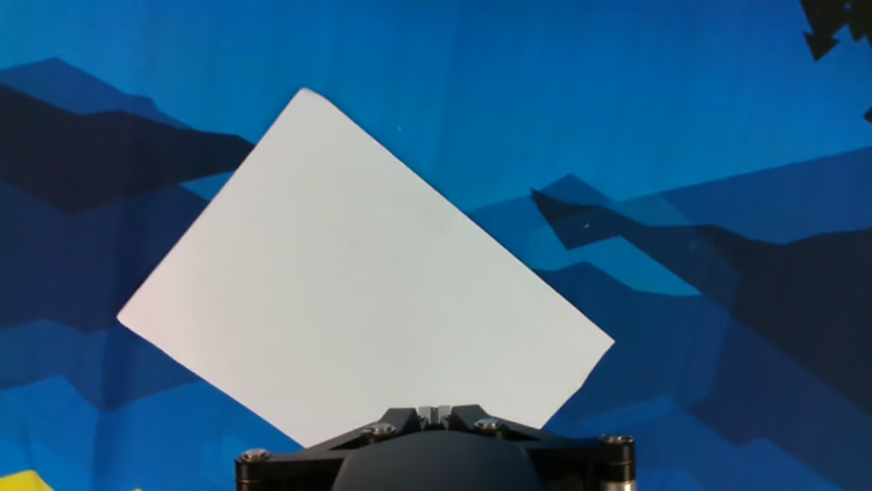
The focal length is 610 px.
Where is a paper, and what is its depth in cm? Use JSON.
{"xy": [334, 298], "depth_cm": 45.0}
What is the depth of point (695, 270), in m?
0.47
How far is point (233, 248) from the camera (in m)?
0.44
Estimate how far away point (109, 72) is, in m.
0.41
